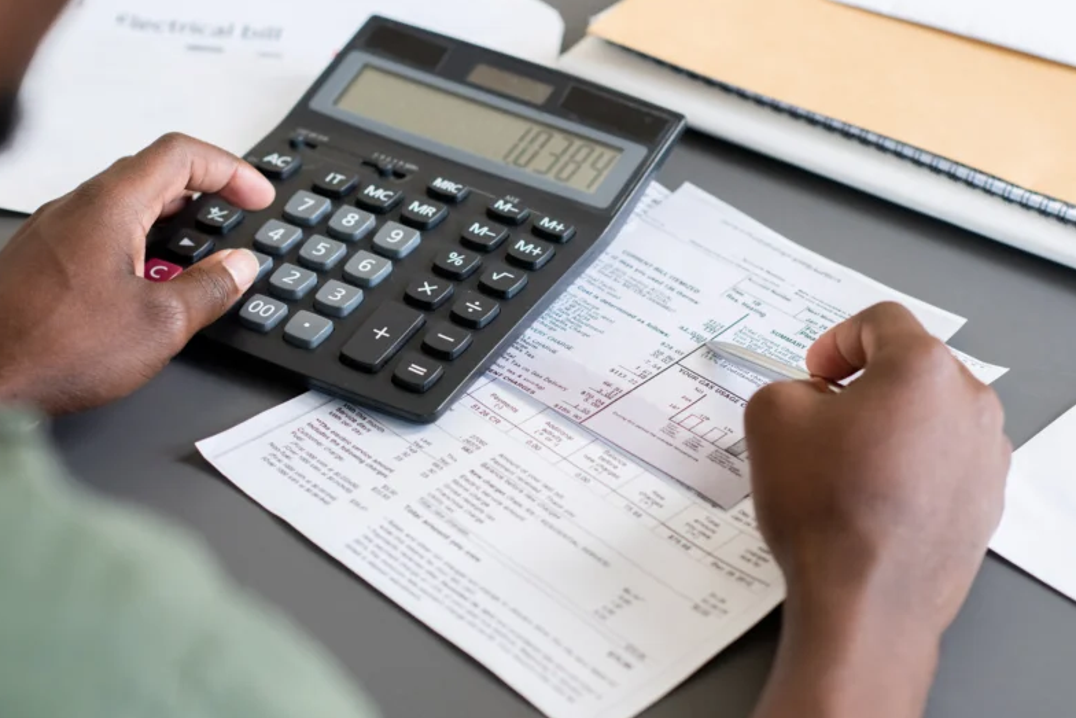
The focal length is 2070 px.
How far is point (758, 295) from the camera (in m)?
0.777
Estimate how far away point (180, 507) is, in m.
0.686
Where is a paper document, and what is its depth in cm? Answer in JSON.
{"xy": [229, 45], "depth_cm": 89.4}
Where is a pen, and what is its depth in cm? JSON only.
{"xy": [763, 363], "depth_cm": 73.7}
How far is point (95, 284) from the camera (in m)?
0.720
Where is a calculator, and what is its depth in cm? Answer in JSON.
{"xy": [419, 216], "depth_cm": 76.6}
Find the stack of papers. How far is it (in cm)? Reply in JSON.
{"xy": [581, 467], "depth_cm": 70.4}
